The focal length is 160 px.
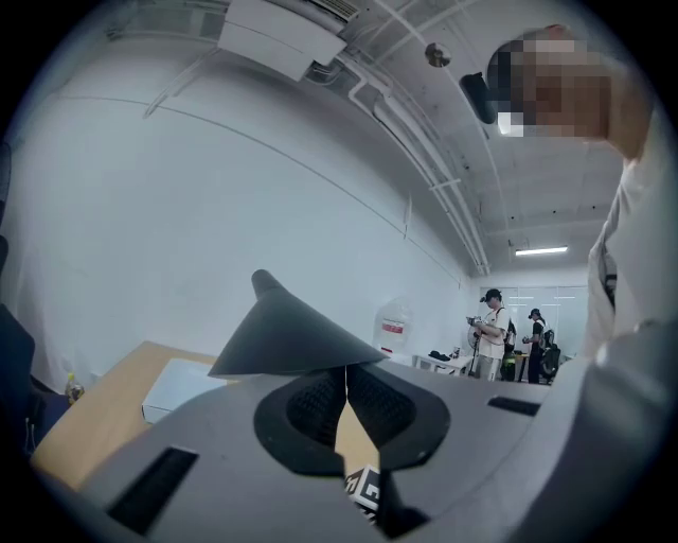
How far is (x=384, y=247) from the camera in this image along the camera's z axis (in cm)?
158.4

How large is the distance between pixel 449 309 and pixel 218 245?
3608mm

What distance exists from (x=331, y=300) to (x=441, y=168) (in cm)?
182.2

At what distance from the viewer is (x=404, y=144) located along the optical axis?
127.9 cm

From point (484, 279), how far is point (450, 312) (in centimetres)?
256.6

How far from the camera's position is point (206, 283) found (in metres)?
0.710

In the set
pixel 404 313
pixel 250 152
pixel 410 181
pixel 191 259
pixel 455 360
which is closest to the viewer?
pixel 191 259

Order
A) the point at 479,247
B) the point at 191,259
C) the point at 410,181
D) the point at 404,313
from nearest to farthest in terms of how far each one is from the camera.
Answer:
the point at 191,259
the point at 404,313
the point at 410,181
the point at 479,247

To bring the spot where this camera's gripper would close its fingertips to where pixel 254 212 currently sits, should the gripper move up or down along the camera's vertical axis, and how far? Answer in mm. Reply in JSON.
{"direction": "up", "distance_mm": 428}

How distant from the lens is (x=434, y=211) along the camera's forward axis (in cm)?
255.9

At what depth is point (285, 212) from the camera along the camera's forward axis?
1.003 meters

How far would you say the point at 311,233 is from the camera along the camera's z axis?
3.665 feet

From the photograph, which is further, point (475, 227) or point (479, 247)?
point (479, 247)

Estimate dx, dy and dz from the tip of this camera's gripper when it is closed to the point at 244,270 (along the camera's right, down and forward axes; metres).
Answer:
(-0.563, -0.067, 0.732)

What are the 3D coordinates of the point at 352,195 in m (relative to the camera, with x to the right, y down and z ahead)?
(0.107, -0.707, 1.367)

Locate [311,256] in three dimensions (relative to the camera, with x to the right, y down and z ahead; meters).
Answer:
(-0.200, -0.121, 1.109)

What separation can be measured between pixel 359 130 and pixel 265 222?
163.5 cm

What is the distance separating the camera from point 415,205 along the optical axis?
210.2 cm

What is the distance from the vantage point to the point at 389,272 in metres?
1.616

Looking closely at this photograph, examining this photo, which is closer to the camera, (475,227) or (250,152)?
(250,152)

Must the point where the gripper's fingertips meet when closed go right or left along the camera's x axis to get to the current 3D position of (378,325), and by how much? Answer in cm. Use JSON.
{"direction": "right", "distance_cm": 35.2}

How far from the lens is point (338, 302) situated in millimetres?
1225

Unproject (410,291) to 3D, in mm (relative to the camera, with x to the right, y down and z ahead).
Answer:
(857, 219, 1860)

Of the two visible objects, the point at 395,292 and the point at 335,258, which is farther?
the point at 395,292

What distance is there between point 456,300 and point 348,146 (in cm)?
355.0

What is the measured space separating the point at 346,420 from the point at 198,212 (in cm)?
123.3

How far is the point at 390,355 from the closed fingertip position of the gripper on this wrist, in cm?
138.3
